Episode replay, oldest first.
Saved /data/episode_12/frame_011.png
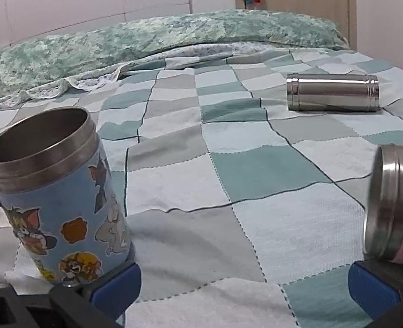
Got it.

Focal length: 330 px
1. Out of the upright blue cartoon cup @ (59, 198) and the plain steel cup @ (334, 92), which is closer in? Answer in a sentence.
Between the upright blue cartoon cup @ (59, 198) and the plain steel cup @ (334, 92), the one closer to the camera is the upright blue cartoon cup.
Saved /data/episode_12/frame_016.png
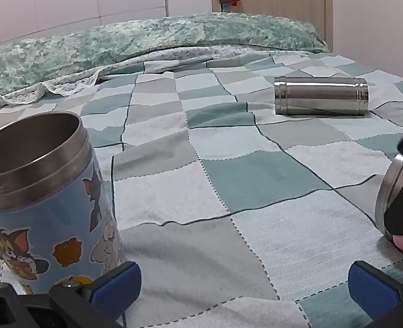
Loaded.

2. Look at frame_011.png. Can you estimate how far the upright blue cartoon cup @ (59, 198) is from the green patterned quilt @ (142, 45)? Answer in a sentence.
The direct distance between the green patterned quilt @ (142, 45) and the upright blue cartoon cup @ (59, 198) works out to 83.8cm.
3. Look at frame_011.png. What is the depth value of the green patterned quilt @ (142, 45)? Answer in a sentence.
The range from the camera to the green patterned quilt @ (142, 45) is 91.6cm.
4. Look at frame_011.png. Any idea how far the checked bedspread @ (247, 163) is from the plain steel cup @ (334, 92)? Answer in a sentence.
The plain steel cup @ (334, 92) lies at a distance from the checked bedspread @ (247, 163) of about 21.9cm.
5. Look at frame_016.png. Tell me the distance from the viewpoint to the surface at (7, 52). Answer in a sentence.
The z-distance from the camera to the surface at (7, 52) is 95.3cm.
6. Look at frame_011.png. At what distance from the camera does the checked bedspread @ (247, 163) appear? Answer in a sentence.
The picture puts the checked bedspread @ (247, 163) at a depth of 33.5cm.
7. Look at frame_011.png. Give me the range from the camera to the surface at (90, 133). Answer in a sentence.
The scene depth at the surface at (90, 133) is 18.4cm.
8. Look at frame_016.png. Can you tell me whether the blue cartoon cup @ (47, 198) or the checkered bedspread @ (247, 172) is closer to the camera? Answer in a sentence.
Of the blue cartoon cup @ (47, 198) and the checkered bedspread @ (247, 172), the one in front from the camera's view is the blue cartoon cup.
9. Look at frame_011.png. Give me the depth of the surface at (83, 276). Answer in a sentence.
The surface at (83, 276) lies at roughly 19.5cm from the camera.
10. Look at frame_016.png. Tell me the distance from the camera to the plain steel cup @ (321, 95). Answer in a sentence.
The camera is separated from the plain steel cup @ (321, 95) by 45.2cm.
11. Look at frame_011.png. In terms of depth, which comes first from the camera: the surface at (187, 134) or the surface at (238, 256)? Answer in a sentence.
Of the surface at (187, 134) and the surface at (238, 256), the shallower in depth is the surface at (238, 256).
